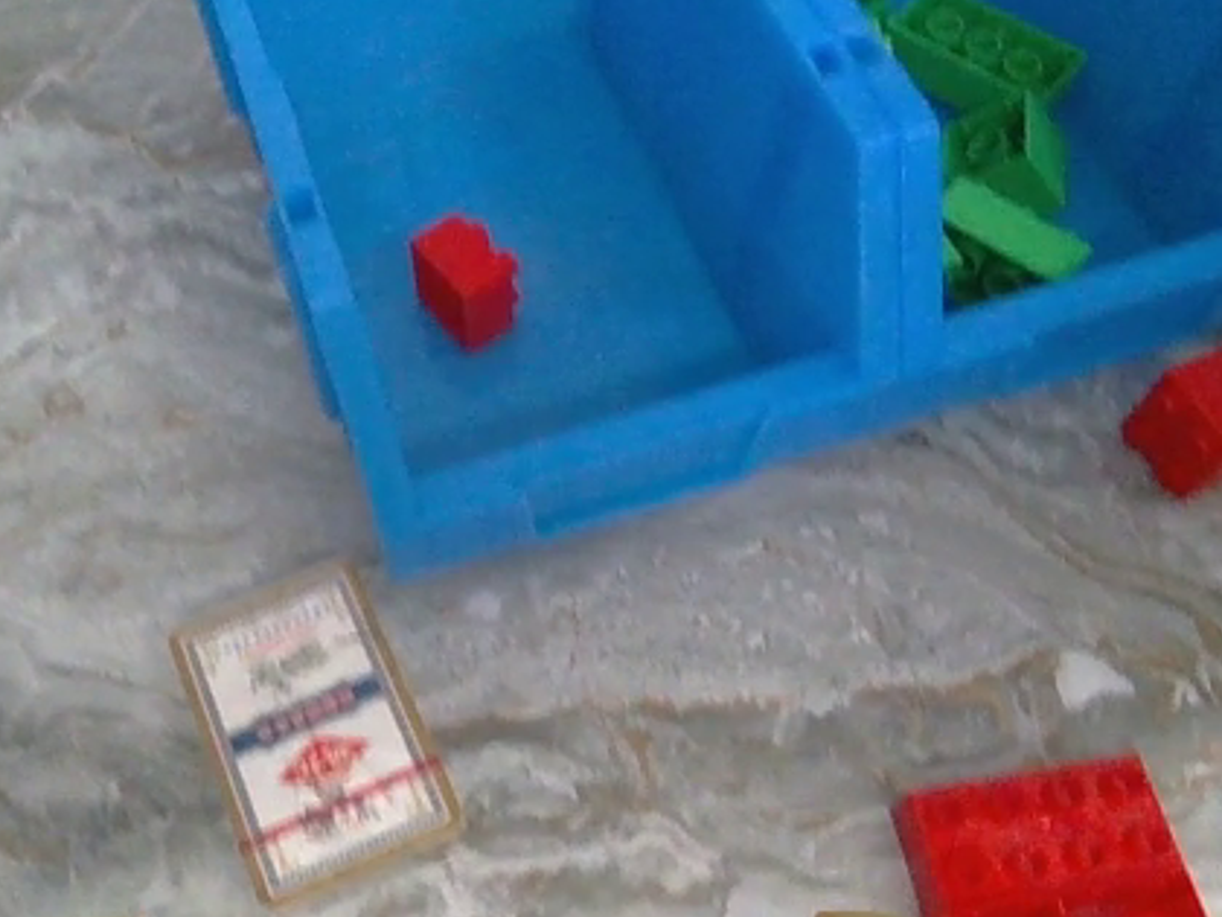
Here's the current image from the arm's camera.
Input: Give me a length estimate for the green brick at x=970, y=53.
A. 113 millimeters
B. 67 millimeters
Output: B
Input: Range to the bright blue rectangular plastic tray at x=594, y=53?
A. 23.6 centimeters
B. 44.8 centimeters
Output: B
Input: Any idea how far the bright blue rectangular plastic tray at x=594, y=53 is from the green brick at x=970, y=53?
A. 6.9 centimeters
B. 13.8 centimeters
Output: B
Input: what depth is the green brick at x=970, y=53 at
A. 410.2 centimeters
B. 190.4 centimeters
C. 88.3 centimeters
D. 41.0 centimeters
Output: D
